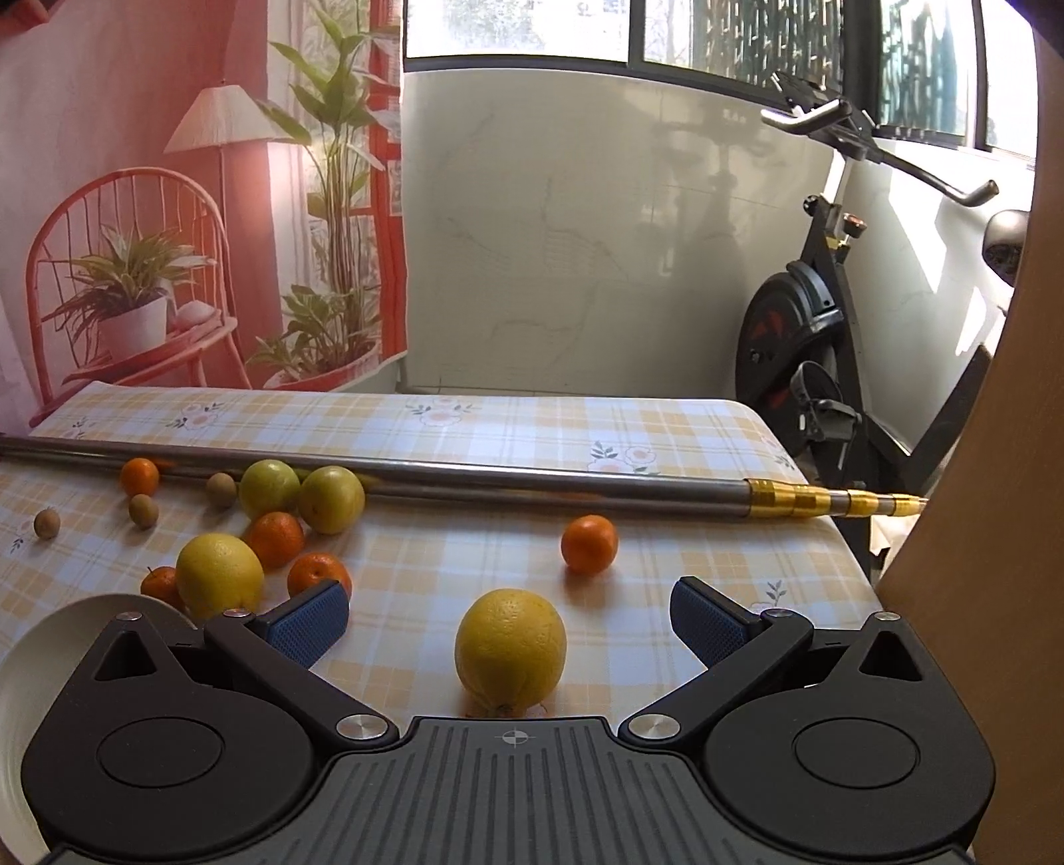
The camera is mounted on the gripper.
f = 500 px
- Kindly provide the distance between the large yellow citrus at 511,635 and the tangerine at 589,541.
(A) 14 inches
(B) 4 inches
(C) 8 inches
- B
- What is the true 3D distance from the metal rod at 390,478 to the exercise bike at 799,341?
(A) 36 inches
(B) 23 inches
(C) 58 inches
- A
